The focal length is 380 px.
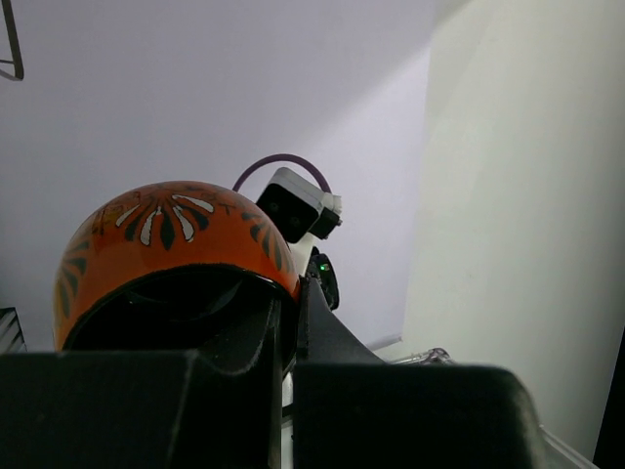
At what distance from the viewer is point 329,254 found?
2.908 feet

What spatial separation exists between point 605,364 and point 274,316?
1.991 meters

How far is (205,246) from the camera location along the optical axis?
0.111 meters

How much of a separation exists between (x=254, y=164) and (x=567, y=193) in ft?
3.338

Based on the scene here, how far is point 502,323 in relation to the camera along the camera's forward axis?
123.5 centimetres

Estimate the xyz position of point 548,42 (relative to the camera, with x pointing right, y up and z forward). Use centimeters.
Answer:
(62.0, 50.8, 98.7)

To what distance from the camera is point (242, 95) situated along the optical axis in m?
0.713

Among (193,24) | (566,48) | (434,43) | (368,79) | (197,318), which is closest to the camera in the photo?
(197,318)

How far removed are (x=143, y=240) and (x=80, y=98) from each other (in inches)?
25.49

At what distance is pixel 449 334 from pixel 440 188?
458mm

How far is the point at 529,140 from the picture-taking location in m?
1.061

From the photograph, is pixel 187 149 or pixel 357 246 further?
pixel 357 246

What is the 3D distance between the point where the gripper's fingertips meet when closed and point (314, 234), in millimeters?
135

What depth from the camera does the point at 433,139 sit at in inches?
36.54

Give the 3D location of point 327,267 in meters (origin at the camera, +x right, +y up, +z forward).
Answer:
(0.016, -0.029, 0.373)

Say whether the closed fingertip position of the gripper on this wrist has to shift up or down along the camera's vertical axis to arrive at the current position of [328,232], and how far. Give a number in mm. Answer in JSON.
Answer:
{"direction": "up", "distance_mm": 21}

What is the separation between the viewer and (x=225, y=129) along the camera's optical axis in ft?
2.351

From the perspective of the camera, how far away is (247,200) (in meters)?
0.144

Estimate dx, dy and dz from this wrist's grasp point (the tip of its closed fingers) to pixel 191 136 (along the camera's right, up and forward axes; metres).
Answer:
(-0.212, 0.202, 0.548)

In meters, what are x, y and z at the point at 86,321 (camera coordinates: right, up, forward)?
(-0.061, -0.023, 0.103)

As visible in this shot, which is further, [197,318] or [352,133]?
[352,133]

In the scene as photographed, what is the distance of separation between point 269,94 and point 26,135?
1.345ft

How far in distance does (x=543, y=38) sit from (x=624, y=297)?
111.2cm

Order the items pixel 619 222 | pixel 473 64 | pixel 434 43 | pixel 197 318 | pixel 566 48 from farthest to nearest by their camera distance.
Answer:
pixel 619 222 → pixel 566 48 → pixel 473 64 → pixel 434 43 → pixel 197 318

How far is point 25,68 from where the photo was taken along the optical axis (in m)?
0.582

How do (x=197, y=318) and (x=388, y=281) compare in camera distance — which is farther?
(x=388, y=281)

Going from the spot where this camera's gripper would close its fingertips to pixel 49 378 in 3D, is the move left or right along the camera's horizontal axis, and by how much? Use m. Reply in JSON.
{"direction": "left", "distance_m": 0.016}
